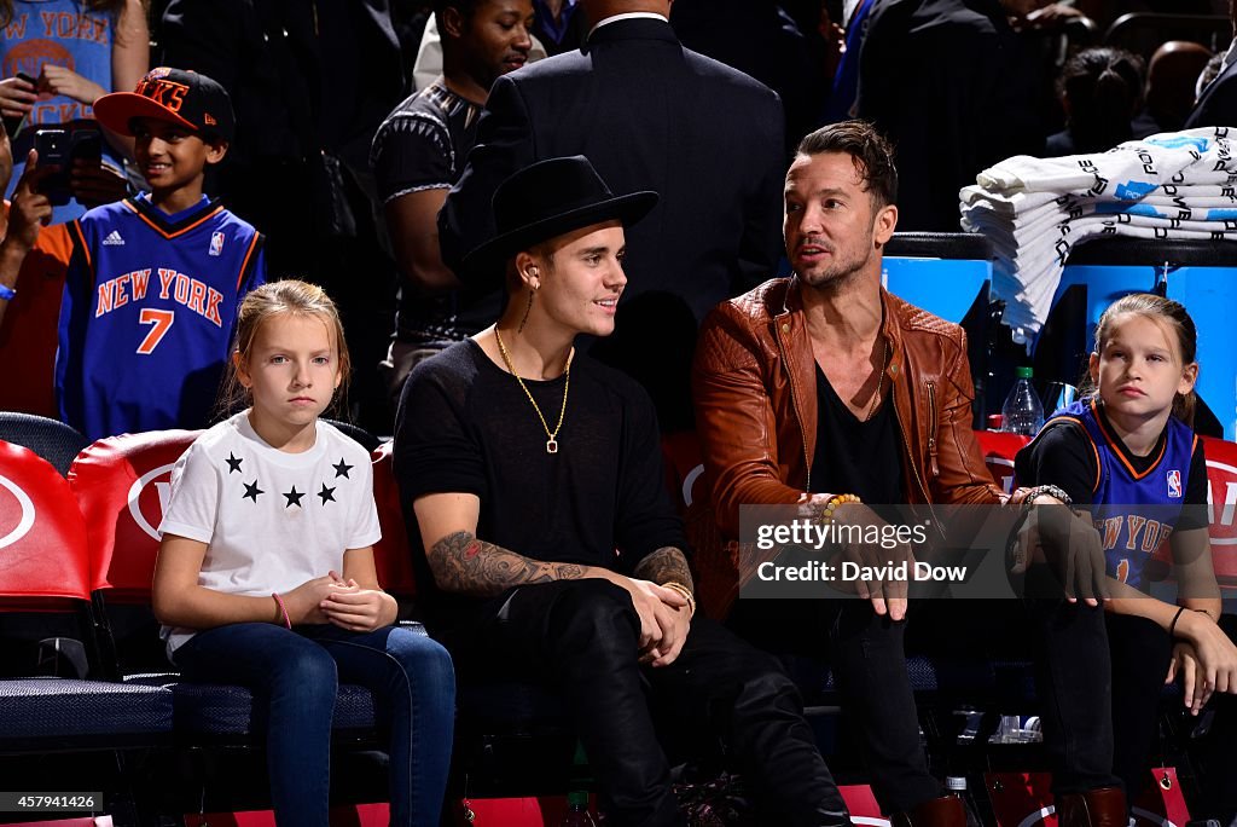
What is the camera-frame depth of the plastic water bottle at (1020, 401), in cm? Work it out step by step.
Edge pixels: (1031, 367), (1019, 435)
True span across the view ≈ 21.7 cm
Span in pixels = √((1031 - 1019)² + (435 - 367)²) = 69 px
Focal length ≈ 3250 px
Depth = focal length · true span / span in pixels = 3250 · 21.7 / 69 = 1022.1 cm
